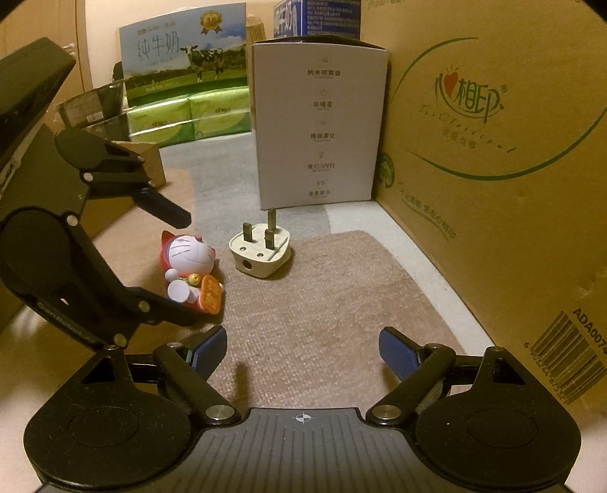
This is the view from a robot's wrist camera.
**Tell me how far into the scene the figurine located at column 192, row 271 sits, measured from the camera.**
19.4 cm.

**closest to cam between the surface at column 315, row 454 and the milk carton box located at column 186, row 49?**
The surface at column 315, row 454.

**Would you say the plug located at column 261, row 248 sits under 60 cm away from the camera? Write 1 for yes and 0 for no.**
1

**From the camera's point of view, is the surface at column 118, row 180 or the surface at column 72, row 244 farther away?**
The surface at column 118, row 180.

